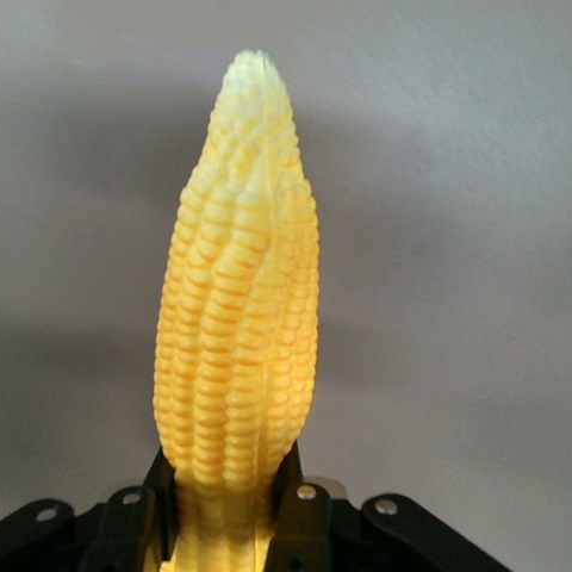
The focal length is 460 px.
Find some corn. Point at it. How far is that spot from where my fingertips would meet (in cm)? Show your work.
Where the fingertips would meet: at (231, 455), depth ≈ 16.4 cm
Corn: at (236, 342), depth ≈ 11.2 cm
Forward = object depth - fingertip depth = 11.2 - 16.4 = -5.2 cm
Right of the fingertips ≈ 0.5 cm
Down from the fingertips ≈ -4.6 cm
Straight-line distance = sqrt(forward^2 + right^2 + down^2) = sqrt((-5.2)^2 + 0.5^2 + (-4.6)^2) = 7.0 cm
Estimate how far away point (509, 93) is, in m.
0.17
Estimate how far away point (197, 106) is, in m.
0.19
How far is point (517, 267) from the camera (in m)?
0.19
